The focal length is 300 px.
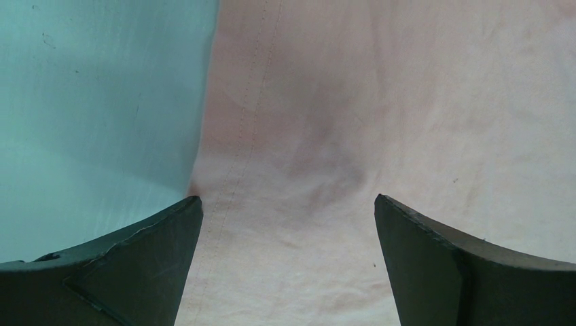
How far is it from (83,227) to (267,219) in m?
0.095

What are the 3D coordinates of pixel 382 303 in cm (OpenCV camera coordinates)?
(6.6, 10.1, 21.3)

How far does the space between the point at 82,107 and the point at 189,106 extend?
0.045m

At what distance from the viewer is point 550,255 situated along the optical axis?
0.225m

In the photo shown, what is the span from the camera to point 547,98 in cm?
16.8

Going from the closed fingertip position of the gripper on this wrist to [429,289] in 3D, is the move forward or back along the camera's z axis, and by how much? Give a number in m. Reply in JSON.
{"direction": "back", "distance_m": 0.059}

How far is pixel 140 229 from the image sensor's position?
0.318ft

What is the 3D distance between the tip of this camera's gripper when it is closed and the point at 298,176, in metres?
0.017

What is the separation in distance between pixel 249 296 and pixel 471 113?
17.2 cm

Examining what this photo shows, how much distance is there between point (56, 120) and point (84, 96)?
1.7 cm

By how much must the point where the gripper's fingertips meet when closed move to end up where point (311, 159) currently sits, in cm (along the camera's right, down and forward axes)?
(1.2, -2.1, 0.8)

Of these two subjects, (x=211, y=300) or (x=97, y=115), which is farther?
(x=211, y=300)

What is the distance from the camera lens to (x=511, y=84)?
0.160 m

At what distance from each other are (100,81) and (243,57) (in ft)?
0.204

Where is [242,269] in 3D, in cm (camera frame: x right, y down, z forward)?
(-3.0, 6.3, 17.8)

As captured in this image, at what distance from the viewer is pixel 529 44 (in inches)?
6.01

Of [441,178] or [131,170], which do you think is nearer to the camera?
[131,170]

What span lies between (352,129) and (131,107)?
0.348ft

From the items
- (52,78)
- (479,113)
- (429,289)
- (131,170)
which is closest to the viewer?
(429,289)

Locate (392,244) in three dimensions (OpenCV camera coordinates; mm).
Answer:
(42, 33, 124)

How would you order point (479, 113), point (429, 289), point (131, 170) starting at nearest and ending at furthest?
point (429, 289)
point (131, 170)
point (479, 113)

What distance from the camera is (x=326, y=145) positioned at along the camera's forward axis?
0.156 metres

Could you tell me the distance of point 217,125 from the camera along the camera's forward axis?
0.464 ft

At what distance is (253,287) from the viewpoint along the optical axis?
0.185 m

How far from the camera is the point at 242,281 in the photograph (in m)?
0.182

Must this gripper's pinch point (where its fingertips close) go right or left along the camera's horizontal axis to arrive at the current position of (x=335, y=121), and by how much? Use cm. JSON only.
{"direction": "right", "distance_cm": 2.3}

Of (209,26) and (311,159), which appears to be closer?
(209,26)
